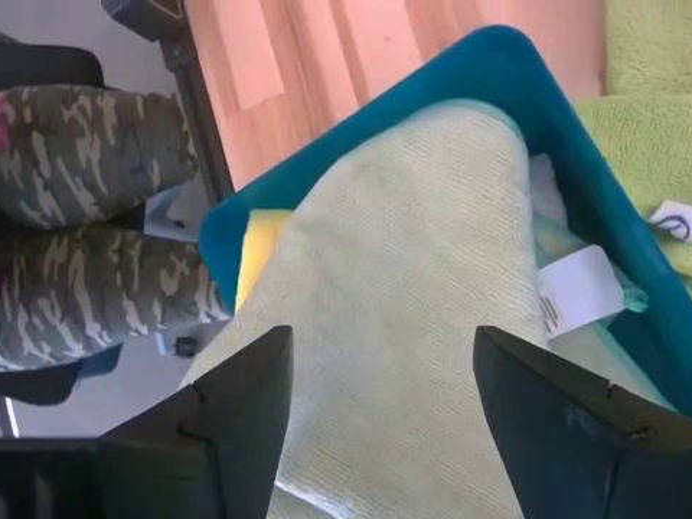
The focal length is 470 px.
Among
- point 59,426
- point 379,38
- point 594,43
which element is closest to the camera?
point 594,43

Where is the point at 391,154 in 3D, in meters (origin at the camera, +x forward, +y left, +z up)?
(0.218, -0.021, 0.049)

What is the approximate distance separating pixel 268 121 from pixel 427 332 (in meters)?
0.182

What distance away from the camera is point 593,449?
6.4 centimetres

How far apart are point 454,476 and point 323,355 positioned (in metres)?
0.078

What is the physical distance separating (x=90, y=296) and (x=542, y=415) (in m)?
0.679

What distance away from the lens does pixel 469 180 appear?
208 millimetres

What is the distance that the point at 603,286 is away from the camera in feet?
0.747

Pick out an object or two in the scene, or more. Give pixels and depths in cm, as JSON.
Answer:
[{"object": "sage green towel", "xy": [410, 289], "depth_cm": 20.8}, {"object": "teal tray", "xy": [482, 65], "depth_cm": 22.0}]

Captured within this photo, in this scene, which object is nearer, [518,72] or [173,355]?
[518,72]

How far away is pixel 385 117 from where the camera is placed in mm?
227

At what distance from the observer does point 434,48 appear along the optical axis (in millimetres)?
273

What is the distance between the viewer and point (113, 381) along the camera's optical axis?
1203 millimetres

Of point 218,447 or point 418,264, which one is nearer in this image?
point 218,447

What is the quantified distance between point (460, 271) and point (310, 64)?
17.5 centimetres

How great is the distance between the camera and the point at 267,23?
1.004ft

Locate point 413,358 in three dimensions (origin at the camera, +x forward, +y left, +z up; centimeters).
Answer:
(20.4, -2.9, -4.3)

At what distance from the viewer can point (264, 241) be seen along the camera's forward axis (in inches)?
9.33
